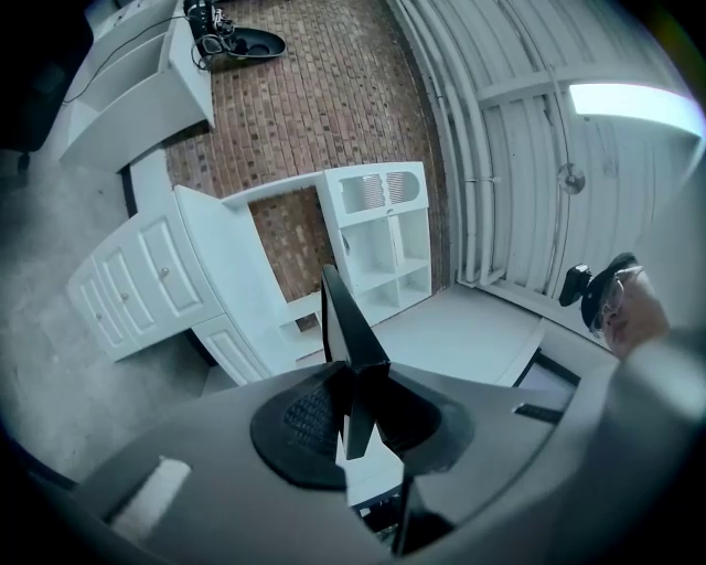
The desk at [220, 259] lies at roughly forty-nine centimetres from the camera.
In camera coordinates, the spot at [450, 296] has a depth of one hundred eighty centimetres.
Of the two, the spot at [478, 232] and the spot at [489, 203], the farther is the spot at [478, 232].
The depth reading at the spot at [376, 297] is one hundred forty-three centimetres.
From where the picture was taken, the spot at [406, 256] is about one hundred thirty-eight centimetres away.
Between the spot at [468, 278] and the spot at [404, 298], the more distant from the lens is the spot at [468, 278].
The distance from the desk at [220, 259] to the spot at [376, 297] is one hundred seventeen centimetres.
